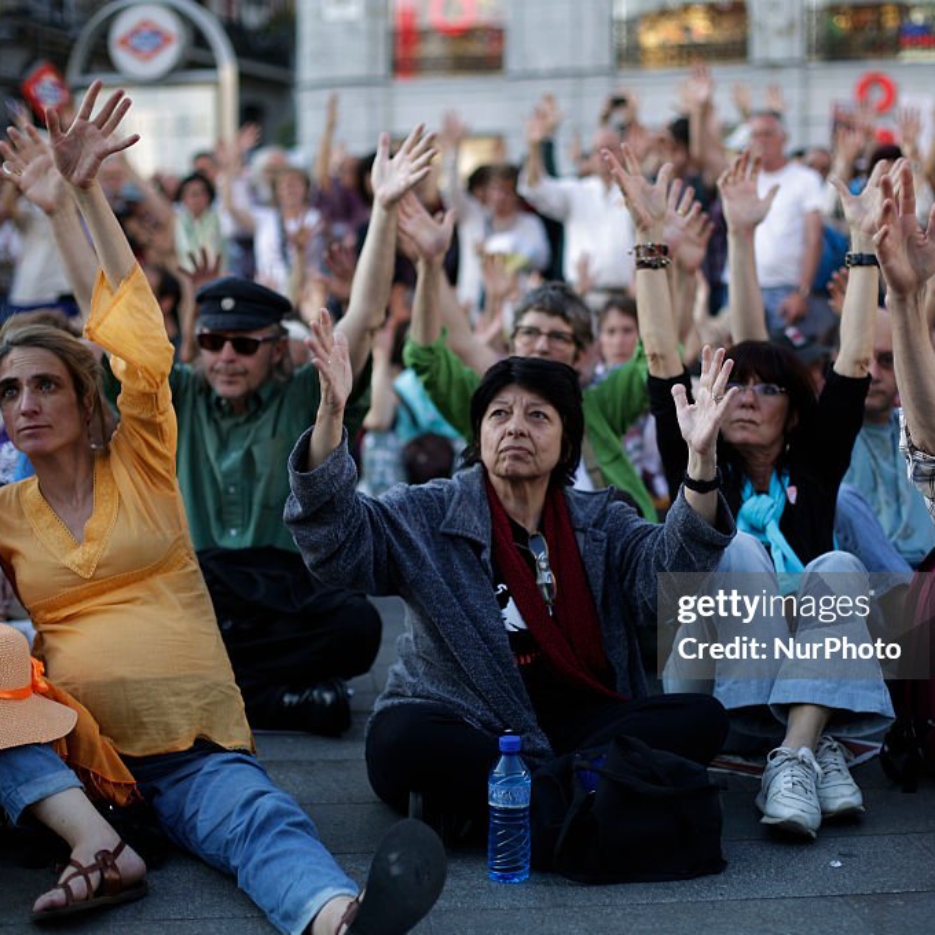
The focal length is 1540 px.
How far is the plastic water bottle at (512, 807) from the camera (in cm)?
381.1
